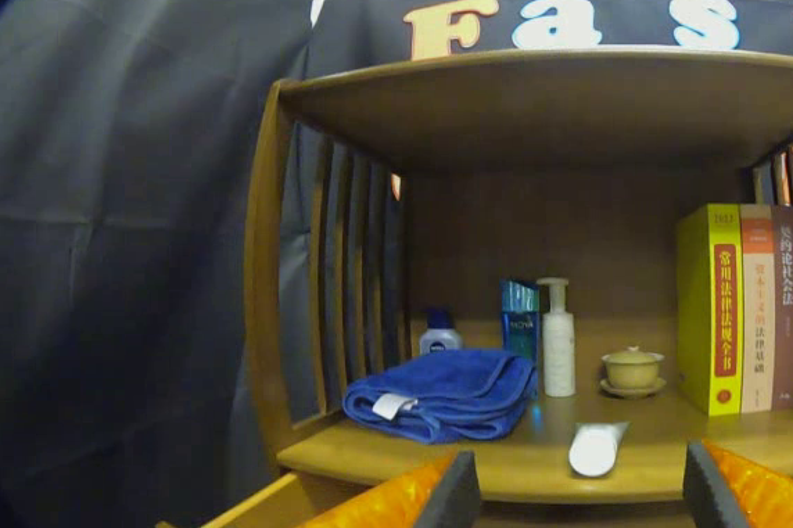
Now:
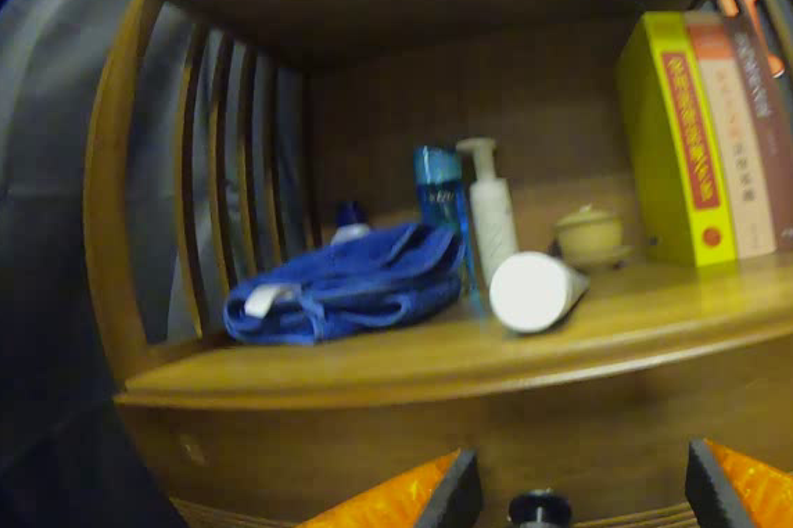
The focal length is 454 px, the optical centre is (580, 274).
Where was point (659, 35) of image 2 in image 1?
[717, 226]
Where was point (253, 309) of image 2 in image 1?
[380, 411]
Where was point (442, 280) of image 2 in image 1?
[520, 403]
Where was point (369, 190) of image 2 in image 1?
[455, 291]
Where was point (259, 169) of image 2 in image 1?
[371, 274]
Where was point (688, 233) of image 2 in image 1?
[707, 390]
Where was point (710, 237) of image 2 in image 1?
[722, 396]
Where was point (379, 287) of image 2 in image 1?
[482, 416]
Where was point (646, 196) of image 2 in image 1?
[683, 341]
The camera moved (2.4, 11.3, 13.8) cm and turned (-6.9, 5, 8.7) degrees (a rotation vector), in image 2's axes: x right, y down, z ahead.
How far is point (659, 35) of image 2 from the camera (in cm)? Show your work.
Match in image 1: (717, 226)
Lens distortion: too large to triangulate
Depth ≈ 37.4 cm
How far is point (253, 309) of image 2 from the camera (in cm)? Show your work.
Match in image 1: (380, 411)
Lens distortion: too large to triangulate
Depth ≈ 26.8 cm
